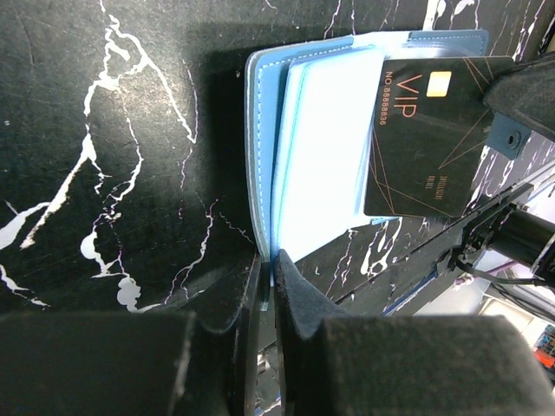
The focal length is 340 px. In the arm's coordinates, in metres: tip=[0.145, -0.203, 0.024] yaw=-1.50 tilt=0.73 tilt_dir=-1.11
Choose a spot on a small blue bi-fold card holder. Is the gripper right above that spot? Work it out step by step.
Small blue bi-fold card holder: pixel (321, 156)
Going straight down, the gripper lands at: (252, 241)
Offset right in the picture ≈ 0.023 m
Offset up in the picture ≈ 0.042 m
Picture right, in the arm's axes = (cos(yaw), sin(yaw)) = (cos(-1.50), sin(-1.50)) = (0.071, -0.997)
Picture up, in the arm's axes = (-sin(yaw), cos(yaw)) = (0.997, 0.071)
Move = offset right × picture right + offset up × picture up = 0.023 × (0.071, -0.997) + 0.042 × (0.997, 0.071) = (0.044, -0.020) m
Target = tip + move = (0.145, -0.203) + (0.044, -0.020) = (0.189, -0.223) m
Length of the move = √(0.044² + (-0.020)²) = 0.048 m
Lined up (within 0.02 m)? 0.048 ≥ 0.02, so no
